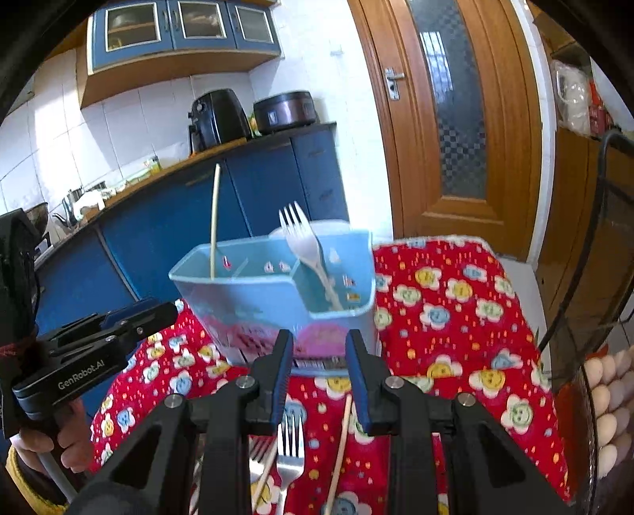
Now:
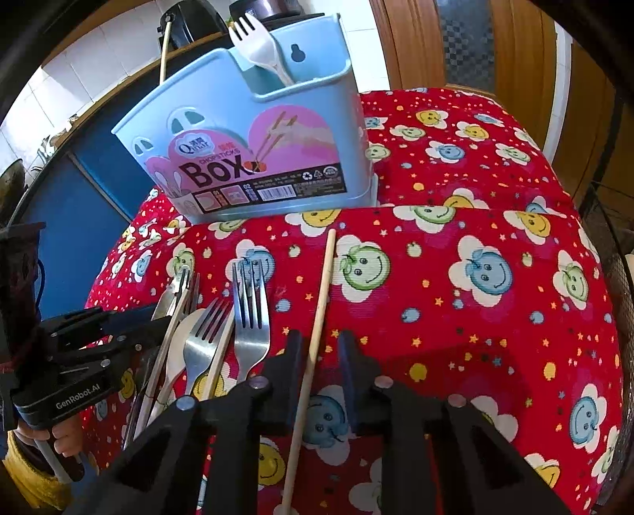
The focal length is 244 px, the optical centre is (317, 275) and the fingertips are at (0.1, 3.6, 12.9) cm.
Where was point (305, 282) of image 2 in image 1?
[329, 429]
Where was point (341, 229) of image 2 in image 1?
[356, 396]
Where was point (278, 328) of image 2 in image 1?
[310, 457]
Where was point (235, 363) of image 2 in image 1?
[278, 477]
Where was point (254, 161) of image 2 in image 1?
[299, 347]
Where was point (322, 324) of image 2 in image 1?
[342, 458]
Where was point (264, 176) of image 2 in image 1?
[304, 355]
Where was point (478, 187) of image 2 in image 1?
[456, 351]
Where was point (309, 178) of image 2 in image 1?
[336, 361]
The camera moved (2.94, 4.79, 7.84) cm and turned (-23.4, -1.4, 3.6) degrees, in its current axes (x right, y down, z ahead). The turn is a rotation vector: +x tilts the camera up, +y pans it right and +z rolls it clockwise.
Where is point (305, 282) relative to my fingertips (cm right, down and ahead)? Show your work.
In image 1: (329, 429)
Lens distortion: too large to triangulate
Depth by eye ≈ 14.7 cm
Right of the camera = (x - centre x) × depth / focal length = (305 - 317) × 14.7 / 244 = -0.7 cm
Down from the camera = (y - centre y) × depth / focal length = (282 - 275) × 14.7 / 244 = 0.4 cm
From the fingertips = (right, down, depth) - fingertips = (-0.7, 0.4, 14.7) - (0.1, 3.6, 12.9) = (-0.8, -3.2, 1.8) cm
Would closing now pinch that exact spot? no
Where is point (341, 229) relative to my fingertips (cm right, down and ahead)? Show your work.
In image 1: (356, 396)
Lens distortion: too large to triangulate
Depth by eye ≈ 15.1 cm
Right of the camera = (x - centre x) × depth / focal length = (341 - 317) × 15.1 / 244 = 1.5 cm
Down from the camera = (y - centre y) × depth / focal length = (229 - 275) × 15.1 / 244 = -2.8 cm
From the fingertips = (right, down, depth) - fingertips = (1.5, -2.8, 15.1) - (0.1, 3.6, 12.9) = (1.4, -6.4, 2.2) cm
Would closing now pinch that exact spot? no
